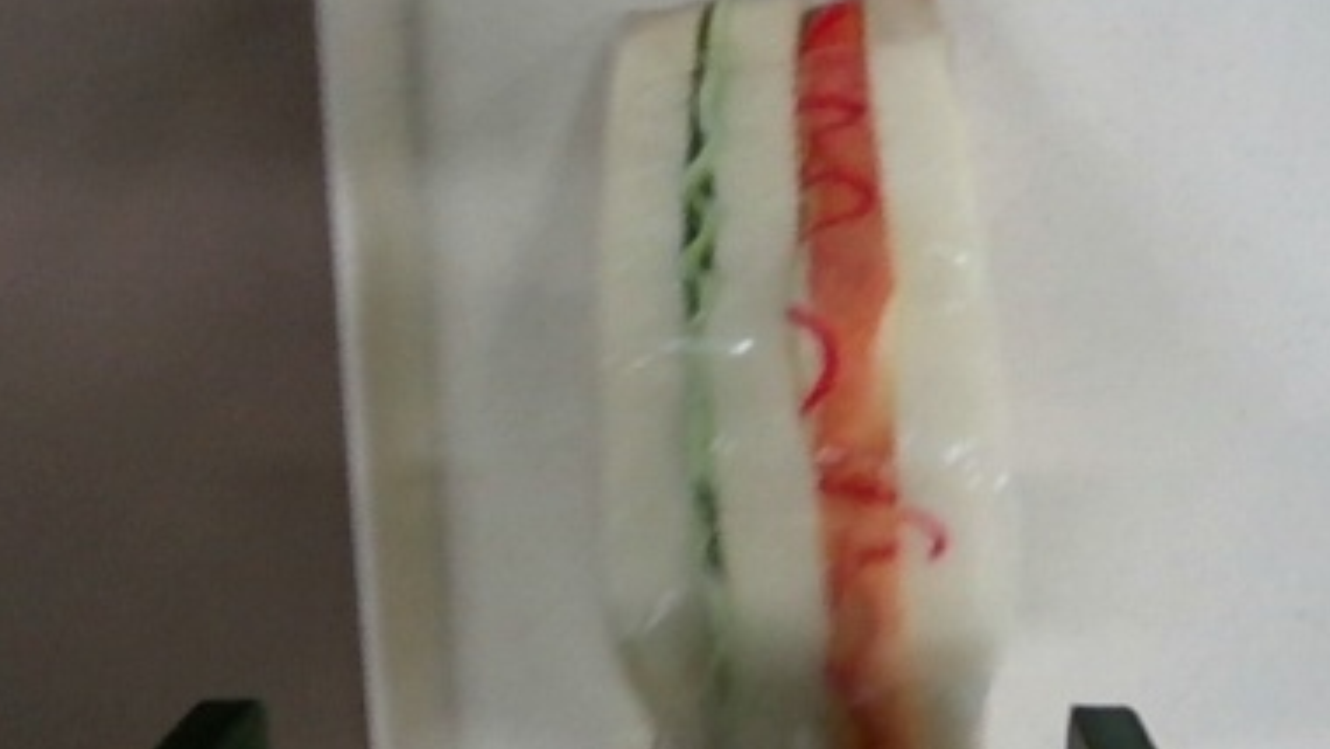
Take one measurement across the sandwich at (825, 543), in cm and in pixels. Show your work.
Actual size ~ 4.8 cm
Edge pixels: (603, 548), (1013, 540)
Size in pixels = sqrt((1013 - 603)**2 + (548 - 540)**2) = 410 px
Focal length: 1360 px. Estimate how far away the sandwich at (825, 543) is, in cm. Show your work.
Distance = focal length * actual size / size in pixels = 1360 * 4.8 / 410 = 15.9 cm
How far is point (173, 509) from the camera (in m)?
0.240
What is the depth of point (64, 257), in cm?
22.6
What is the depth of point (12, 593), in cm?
24.6
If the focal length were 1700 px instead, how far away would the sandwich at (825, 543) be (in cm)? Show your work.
Distance = focal length * actual size / size in pixels = 1700 * 4.8 / 410 = 19.9 cm
